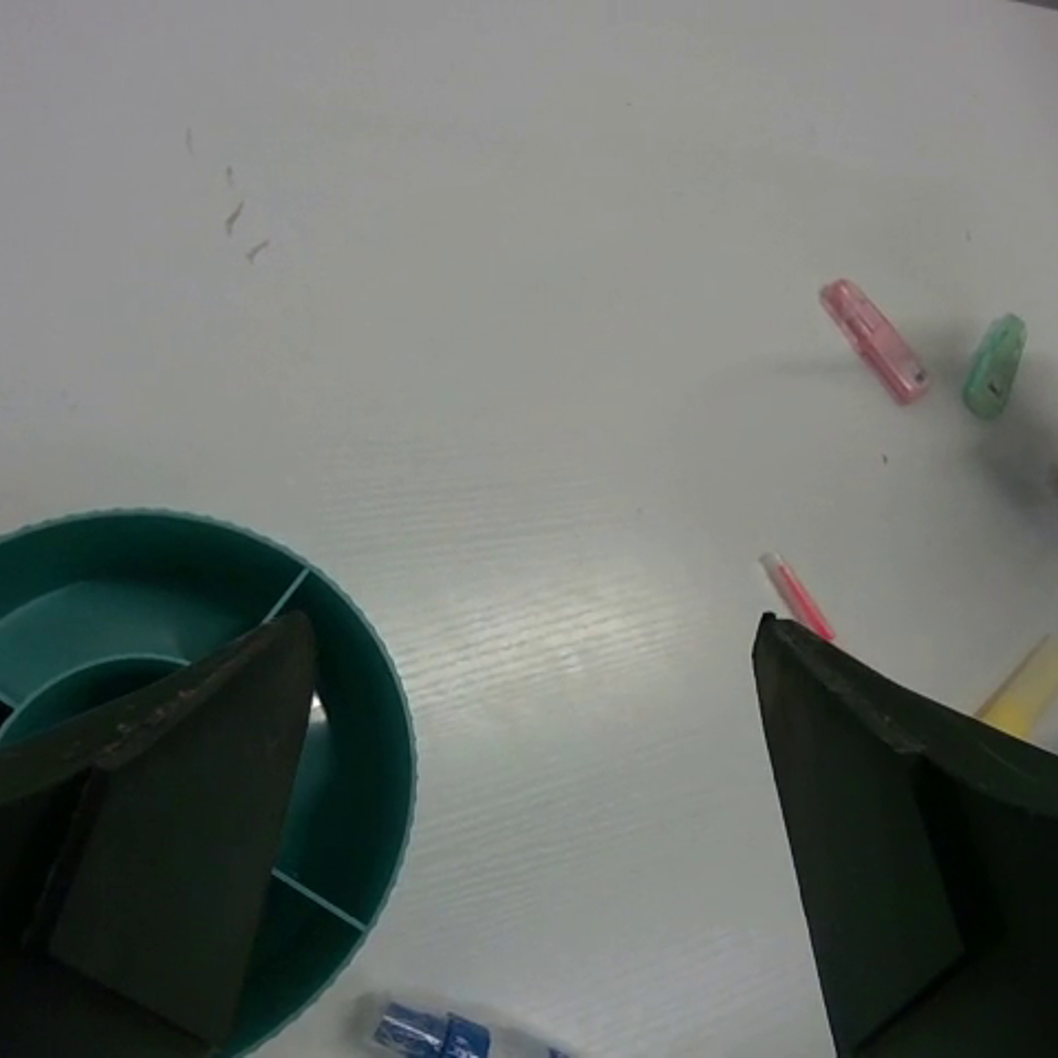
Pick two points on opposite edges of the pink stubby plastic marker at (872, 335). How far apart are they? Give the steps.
Real size ≈ 8.6 cm
Edges: (829, 282), (920, 395)
Size in pixels = √((920 - 829)² + (395 - 282)²) = 145 px
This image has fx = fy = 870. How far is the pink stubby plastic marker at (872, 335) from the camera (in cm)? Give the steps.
Depth = focal length × real size / size in pixels = 870 × 8.6 / 145 = 51.6 cm
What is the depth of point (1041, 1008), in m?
0.065
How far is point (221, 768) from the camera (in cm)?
11.0
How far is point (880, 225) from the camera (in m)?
0.552
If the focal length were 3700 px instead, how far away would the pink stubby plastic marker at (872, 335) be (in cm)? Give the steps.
Depth = focal length × real size / size in pixels = 3700 × 8.6 / 145 = 219.4 cm
